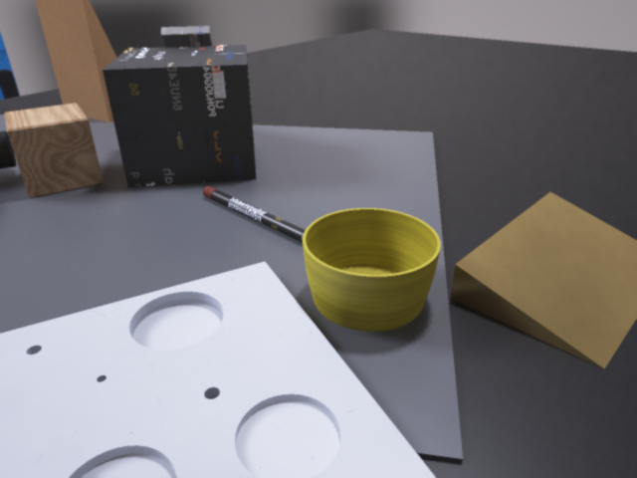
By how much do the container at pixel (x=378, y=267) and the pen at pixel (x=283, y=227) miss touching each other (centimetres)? 2.3
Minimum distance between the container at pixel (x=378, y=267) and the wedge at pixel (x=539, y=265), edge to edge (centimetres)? 1.2
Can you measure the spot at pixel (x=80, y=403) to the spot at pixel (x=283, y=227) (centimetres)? 16.3
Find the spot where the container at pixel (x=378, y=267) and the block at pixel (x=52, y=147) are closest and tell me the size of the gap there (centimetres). 22.0
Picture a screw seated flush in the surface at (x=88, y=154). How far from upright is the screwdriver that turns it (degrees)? 90
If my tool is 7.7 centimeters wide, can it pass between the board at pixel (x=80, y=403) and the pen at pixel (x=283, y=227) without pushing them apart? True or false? False
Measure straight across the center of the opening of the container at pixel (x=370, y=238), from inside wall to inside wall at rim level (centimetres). 6.6
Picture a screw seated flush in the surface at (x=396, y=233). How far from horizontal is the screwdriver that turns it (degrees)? 6
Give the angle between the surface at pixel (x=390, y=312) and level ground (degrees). 80
